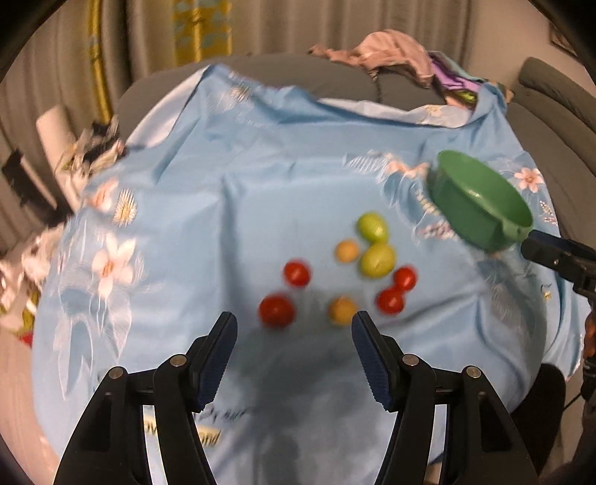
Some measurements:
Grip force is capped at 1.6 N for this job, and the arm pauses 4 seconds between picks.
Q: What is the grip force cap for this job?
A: The grip force is capped at 1.6 N.
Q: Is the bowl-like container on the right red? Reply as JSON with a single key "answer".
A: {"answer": "no"}
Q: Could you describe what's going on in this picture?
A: A light blue cloth with a floral print is spread out in front of a grey sofa, with a handful of small round red, green and yellowish items lying on it. A green bowl-like container sits tilted toward the right, and some crumpled fabrics rest on the sofa behind. Dark gripper fingers reach in from the bottom of the view.
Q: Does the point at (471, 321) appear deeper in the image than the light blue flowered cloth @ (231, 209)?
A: No
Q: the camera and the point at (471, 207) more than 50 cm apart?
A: No
